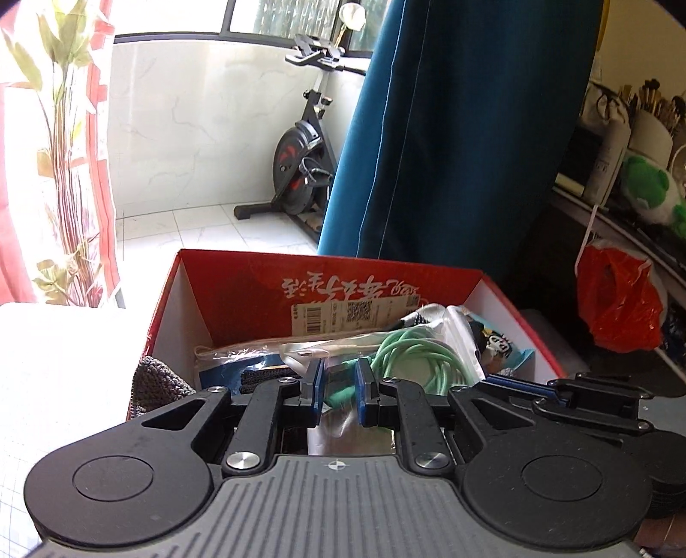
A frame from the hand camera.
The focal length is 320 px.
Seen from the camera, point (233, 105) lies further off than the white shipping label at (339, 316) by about 1.204 m.
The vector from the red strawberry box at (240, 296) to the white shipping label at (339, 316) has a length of 0.096 m.
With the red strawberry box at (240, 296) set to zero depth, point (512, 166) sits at 0.056 m.
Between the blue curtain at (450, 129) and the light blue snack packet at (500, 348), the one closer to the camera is the light blue snack packet.
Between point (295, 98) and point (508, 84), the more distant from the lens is point (295, 98).
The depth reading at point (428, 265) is 0.301 m.
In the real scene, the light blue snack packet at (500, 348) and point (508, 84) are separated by 0.288 m, point to point.
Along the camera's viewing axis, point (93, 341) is 0.289 m out.
